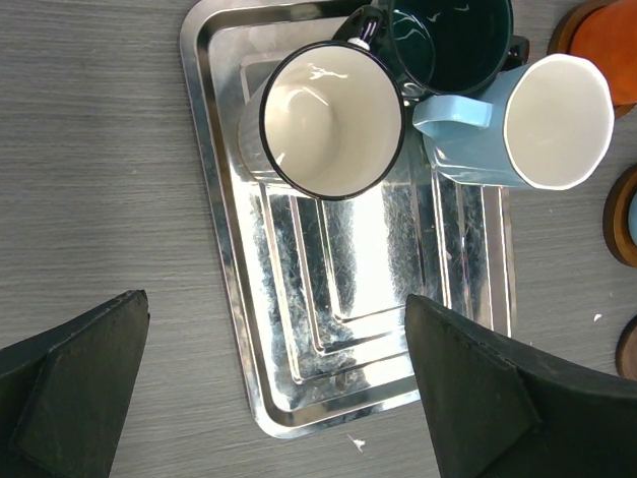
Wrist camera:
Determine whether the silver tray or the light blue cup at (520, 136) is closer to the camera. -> the light blue cup
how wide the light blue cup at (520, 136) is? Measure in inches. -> approx. 3.0 inches
